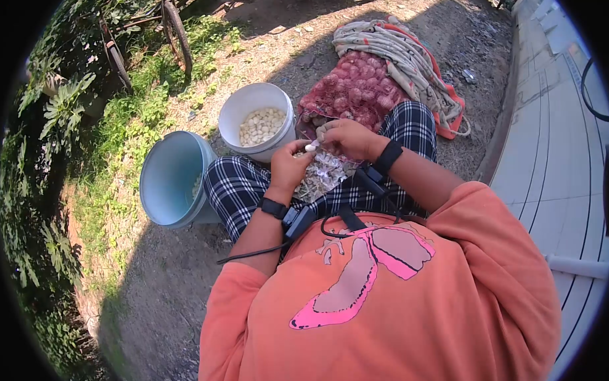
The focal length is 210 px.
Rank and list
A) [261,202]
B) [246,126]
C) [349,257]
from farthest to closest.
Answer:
[246,126], [261,202], [349,257]

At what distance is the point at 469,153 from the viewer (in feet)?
2.393

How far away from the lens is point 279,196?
14.21 inches

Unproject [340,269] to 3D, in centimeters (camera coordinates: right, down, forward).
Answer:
(4.3, 9.5, 23.0)

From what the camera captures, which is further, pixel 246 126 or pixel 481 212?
pixel 246 126

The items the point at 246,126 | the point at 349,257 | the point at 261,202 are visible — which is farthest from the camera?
the point at 246,126

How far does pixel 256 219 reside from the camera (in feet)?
1.122

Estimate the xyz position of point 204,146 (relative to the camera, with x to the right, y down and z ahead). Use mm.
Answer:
(-300, -130, 549)

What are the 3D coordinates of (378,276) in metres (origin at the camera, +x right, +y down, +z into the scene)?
(0.078, 0.090, 0.191)

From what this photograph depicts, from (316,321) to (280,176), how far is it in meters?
0.260

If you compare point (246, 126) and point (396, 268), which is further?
point (246, 126)

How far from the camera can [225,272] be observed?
0.943 feet

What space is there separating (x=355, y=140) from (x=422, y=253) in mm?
221

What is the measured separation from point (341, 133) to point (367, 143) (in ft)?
0.158

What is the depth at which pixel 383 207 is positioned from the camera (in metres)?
0.403

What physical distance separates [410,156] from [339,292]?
0.774 feet

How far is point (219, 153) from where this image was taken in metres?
0.901

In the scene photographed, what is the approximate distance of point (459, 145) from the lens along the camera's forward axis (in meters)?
0.761

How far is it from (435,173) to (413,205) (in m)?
0.104

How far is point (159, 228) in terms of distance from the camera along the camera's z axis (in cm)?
87.3

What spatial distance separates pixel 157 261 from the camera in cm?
83.0

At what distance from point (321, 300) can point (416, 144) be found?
1.180ft
